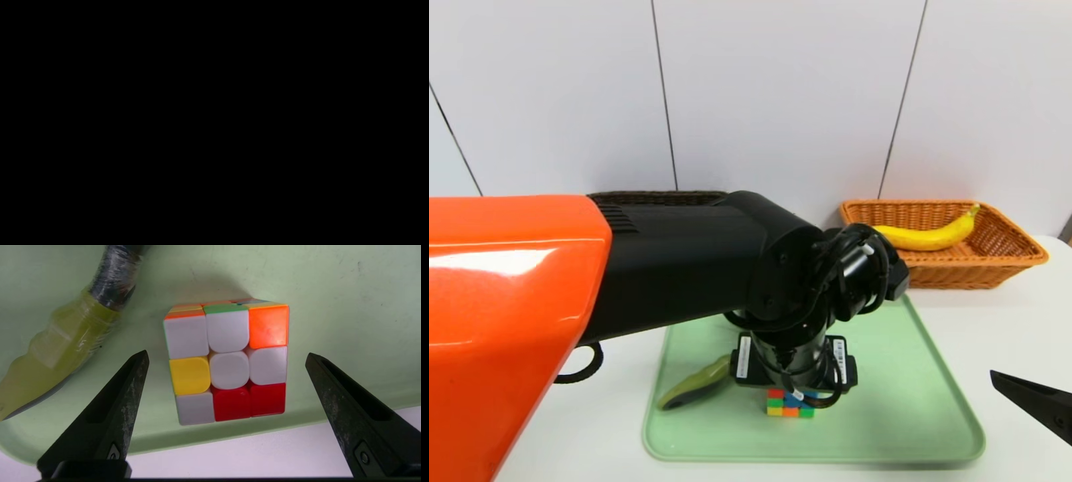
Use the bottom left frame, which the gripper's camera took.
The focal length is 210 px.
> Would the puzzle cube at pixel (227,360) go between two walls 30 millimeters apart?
yes
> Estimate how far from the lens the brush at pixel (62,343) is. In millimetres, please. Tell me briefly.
112 millimeters or so.
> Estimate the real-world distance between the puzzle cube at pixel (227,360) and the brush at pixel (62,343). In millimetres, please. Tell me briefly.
The distance is about 89 millimeters.
